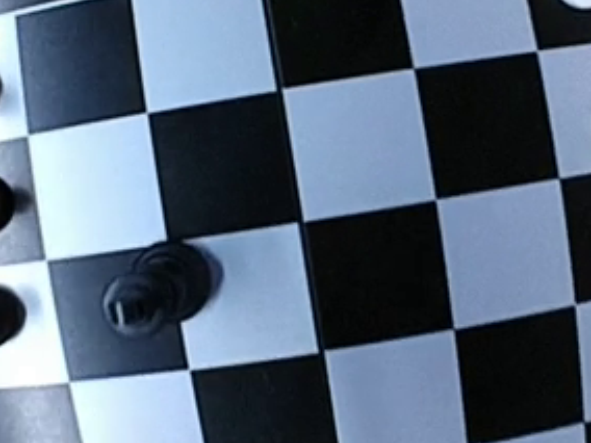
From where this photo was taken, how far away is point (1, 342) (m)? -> 0.166 m
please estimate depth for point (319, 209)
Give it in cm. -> 16.6 cm
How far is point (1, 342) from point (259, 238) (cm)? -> 7.1 cm
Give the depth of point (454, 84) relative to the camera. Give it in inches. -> 6.4 in
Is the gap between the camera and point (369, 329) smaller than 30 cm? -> yes
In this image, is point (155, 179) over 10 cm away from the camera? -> yes
